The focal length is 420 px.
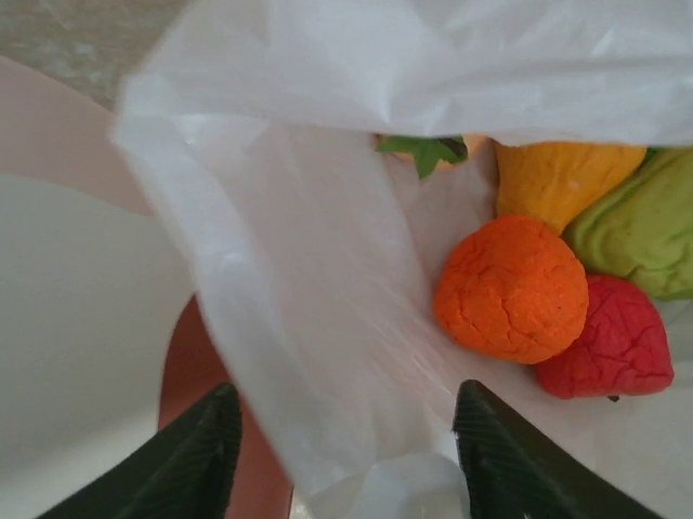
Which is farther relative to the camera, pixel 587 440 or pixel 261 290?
pixel 587 440

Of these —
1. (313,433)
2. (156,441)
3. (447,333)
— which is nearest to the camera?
(156,441)

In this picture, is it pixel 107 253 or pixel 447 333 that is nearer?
pixel 107 253

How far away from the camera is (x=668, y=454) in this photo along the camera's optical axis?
0.874 feet

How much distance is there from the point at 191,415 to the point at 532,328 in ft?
0.431

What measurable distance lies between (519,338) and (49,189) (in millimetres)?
176

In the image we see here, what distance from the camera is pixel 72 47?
0.481 ft

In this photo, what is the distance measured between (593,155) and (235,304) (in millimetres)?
172

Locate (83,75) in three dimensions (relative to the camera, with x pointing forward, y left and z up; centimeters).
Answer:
(14.7, 9.1, 6.4)

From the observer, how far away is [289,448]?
15.5 centimetres

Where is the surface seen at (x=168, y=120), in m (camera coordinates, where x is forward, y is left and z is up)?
(0.157, 0.065, 0.051)

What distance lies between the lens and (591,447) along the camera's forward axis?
0.234 metres

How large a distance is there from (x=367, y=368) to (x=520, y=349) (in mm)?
63

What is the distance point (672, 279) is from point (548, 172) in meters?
0.082

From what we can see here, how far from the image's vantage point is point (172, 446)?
0.230 ft

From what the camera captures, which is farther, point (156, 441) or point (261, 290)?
point (261, 290)

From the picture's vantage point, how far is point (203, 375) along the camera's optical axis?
5.70 inches

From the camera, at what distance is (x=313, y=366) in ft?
0.545

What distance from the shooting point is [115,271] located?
0.138 metres

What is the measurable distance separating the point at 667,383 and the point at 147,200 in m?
0.228

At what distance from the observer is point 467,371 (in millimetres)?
201

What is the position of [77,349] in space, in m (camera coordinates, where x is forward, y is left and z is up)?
(0.130, 0.082, -0.029)

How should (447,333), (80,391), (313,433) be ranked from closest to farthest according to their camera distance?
(80,391) < (313,433) < (447,333)
